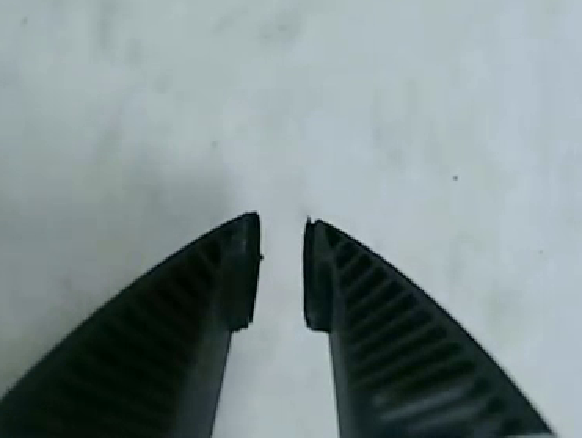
How far back from the lens is the point at <430, 354> (m)?
Answer: ~0.100 m
In this picture, how far from the camera is the point at <436, 229> (m)?
Answer: ~0.162 m
At what distance from the camera does the point at <60, 2> appear (m)?
Answer: ~0.148 m
how far away is the point at <283, 145> from the camera in this shot
Use m.
Answer: ~0.156 m
how far away is the point at <421, 82> from the camera in this shot
Use m.
Answer: ~0.165 m
What depth does the camera see the point at <333, 3> at (m)?
Answer: ~0.162 m
How much distance separates the camera from the point at <79, 173> (m)?
Answer: ~0.146 m
